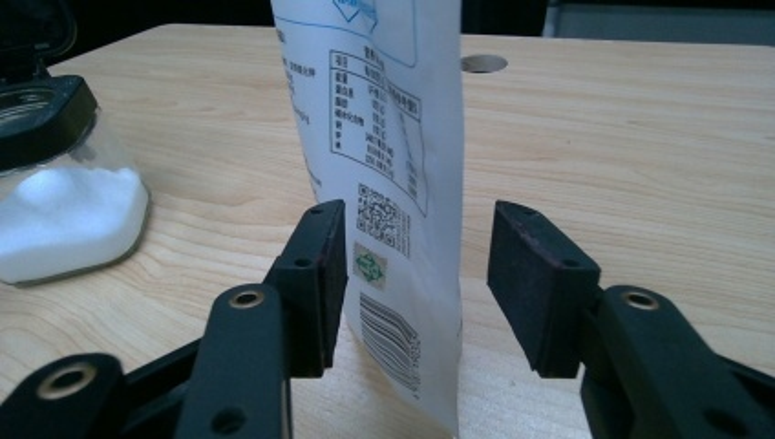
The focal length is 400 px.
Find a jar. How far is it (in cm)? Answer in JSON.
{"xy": [74, 192], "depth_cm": 20.7}
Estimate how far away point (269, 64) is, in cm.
44.1
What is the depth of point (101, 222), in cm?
20.7
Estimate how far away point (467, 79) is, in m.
0.360
